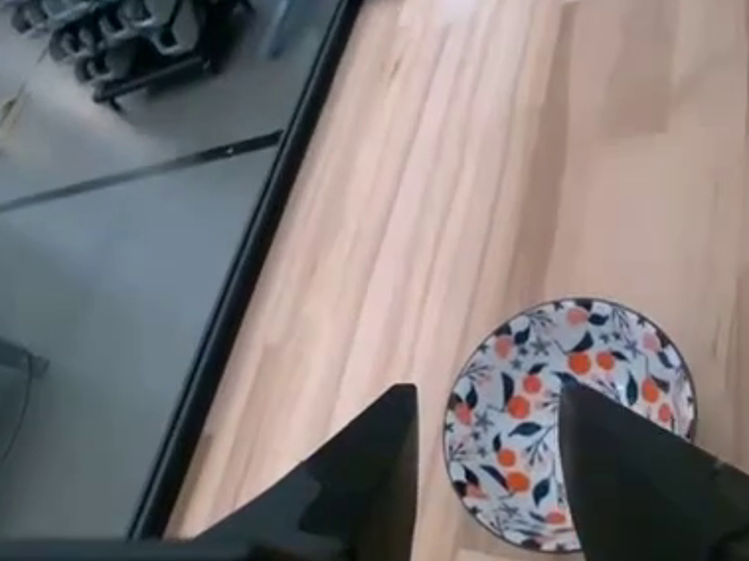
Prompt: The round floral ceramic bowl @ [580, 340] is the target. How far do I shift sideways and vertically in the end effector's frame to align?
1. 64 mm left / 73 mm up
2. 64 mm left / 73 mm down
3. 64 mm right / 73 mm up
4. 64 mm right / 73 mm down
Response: 4.

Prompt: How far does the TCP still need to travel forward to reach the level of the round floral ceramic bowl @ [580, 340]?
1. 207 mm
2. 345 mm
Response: 1.

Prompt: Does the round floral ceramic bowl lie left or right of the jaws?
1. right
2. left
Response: 1.

